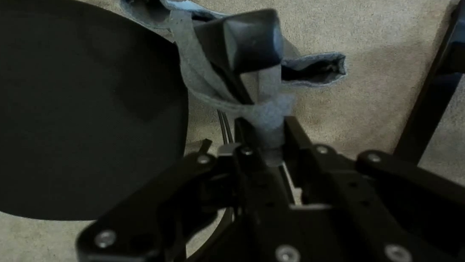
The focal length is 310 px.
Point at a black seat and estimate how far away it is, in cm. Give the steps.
Pixel: (74, 90)
Edges: (71, 0), (71, 219)
Apparent span = 219 - 0 = 219 px
Actual span ~ 43.9 cm
Distance from the camera = focal length * actual span / apparent span = 310 * 43.9 / 219 = 62.1 cm
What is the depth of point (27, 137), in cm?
60.0
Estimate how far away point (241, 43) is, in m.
0.132
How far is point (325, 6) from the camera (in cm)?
95.1
